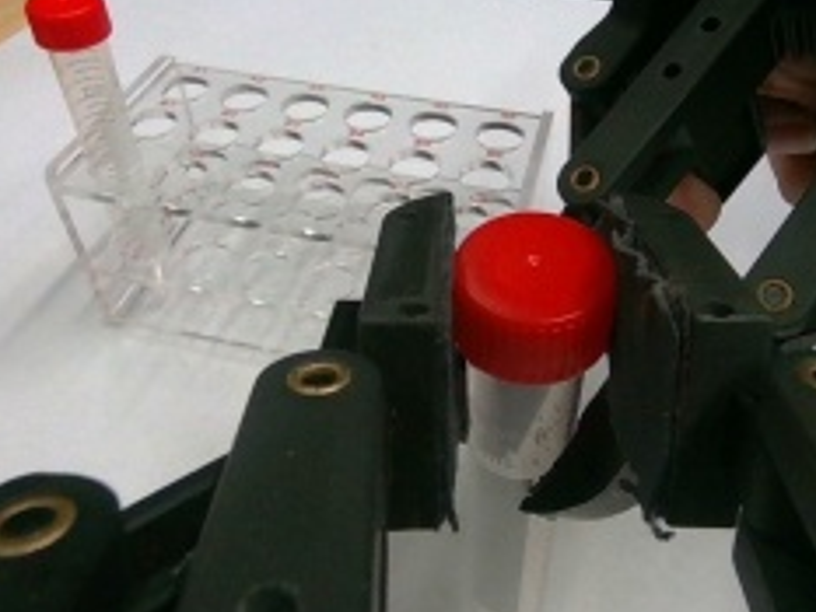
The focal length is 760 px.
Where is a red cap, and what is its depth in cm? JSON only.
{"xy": [64, 8], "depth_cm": 20.8}
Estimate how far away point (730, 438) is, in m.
0.08
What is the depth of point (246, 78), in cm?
28.8
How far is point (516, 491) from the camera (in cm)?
12.0
